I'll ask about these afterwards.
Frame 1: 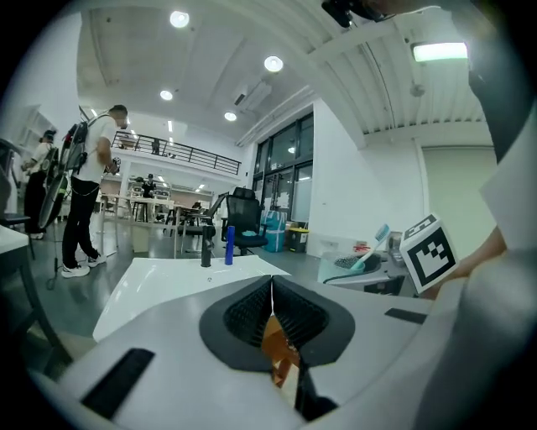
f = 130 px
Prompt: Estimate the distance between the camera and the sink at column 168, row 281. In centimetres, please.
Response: 31

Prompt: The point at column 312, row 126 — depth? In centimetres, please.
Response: 357

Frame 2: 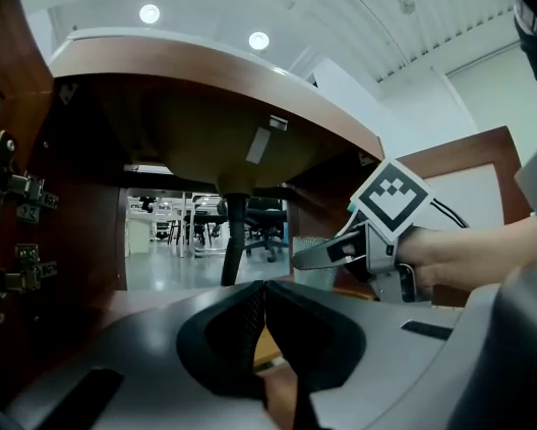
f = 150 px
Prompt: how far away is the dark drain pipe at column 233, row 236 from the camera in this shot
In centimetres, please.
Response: 30

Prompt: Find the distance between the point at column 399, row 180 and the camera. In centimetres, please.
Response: 13

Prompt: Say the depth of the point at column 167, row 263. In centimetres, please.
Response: 107

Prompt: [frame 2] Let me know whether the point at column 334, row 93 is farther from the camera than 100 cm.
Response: Yes

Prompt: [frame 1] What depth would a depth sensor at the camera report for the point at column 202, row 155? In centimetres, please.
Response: 524

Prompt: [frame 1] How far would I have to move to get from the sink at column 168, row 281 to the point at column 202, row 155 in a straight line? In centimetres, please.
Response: 638

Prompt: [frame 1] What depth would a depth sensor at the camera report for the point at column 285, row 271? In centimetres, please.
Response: 170

